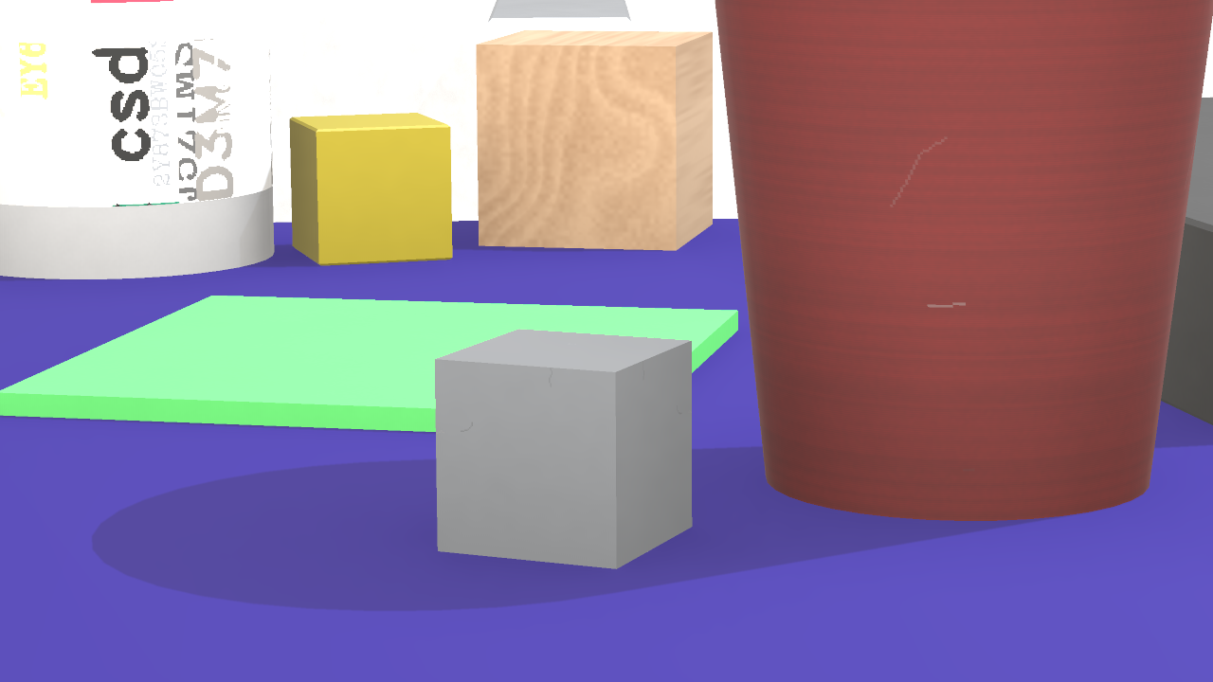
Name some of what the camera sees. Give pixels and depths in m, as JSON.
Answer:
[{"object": "cube", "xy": [594, 139], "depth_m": 0.672}]

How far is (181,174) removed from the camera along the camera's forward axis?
638mm

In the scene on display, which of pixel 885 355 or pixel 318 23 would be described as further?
pixel 318 23

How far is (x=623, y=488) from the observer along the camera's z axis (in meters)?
0.391

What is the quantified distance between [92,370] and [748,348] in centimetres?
11.7

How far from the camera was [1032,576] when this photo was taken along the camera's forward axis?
0.386 meters

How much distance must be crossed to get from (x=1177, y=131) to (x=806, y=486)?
70 mm

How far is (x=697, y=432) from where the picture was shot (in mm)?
476

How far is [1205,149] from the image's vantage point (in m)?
0.581

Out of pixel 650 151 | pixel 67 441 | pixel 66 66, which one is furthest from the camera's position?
pixel 650 151

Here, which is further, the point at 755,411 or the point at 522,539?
the point at 755,411

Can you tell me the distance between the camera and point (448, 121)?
3513 millimetres

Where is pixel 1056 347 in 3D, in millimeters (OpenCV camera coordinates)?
(60, 1, 411)

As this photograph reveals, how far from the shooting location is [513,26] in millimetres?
2730

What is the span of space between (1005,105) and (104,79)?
0.277 m

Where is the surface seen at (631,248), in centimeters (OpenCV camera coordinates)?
(0.5, -2.0, 67.4)

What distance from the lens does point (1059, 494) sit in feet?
1.368

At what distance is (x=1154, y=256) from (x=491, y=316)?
0.570ft
